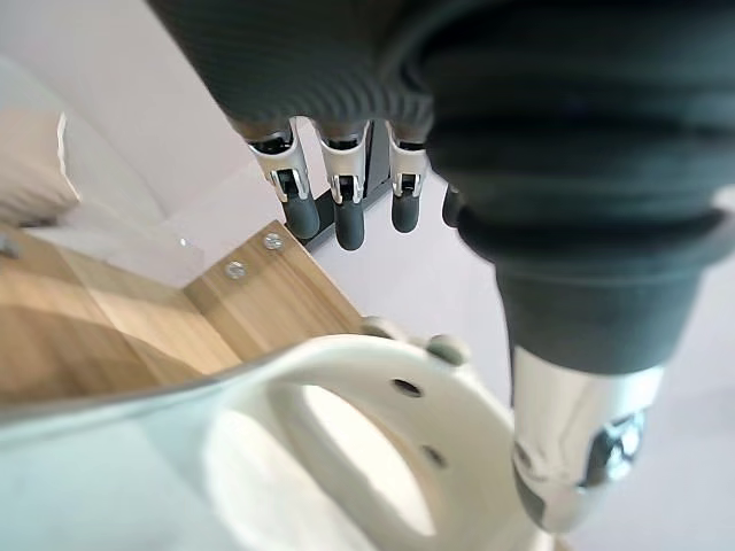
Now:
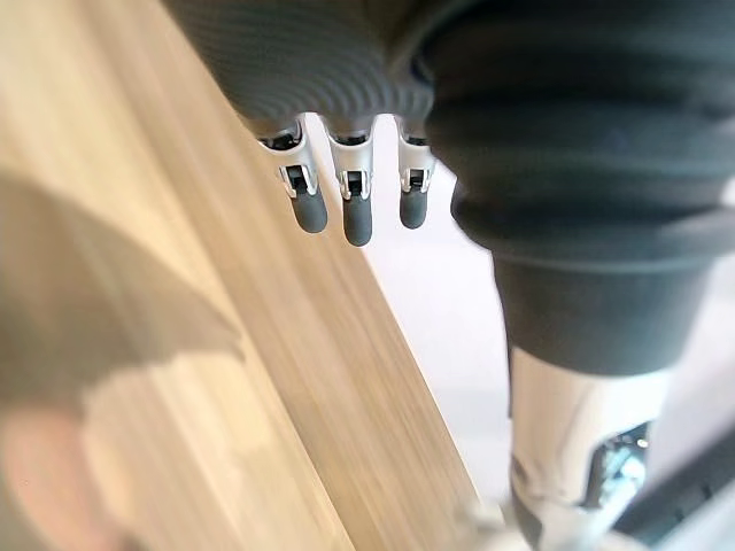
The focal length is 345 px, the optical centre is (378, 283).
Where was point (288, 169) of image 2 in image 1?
on the gripper
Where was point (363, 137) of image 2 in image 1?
on the gripper
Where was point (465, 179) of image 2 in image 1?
on the gripper
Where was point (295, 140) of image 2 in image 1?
on the gripper
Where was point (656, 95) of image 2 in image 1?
on the gripper
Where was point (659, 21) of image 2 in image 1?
on the gripper
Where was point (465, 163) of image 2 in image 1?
on the gripper
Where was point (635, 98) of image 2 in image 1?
on the gripper
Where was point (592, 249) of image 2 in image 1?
on the gripper
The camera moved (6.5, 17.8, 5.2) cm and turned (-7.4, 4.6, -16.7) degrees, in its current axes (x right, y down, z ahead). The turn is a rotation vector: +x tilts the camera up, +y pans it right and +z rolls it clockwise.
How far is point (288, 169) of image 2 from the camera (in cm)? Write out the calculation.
In image 1: it moves with the camera, so can't triangulate
Estimated depth ≈ 10.9 cm
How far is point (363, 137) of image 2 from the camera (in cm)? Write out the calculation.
In image 1: it moves with the camera, so can't triangulate
Estimated depth ≈ 9.6 cm
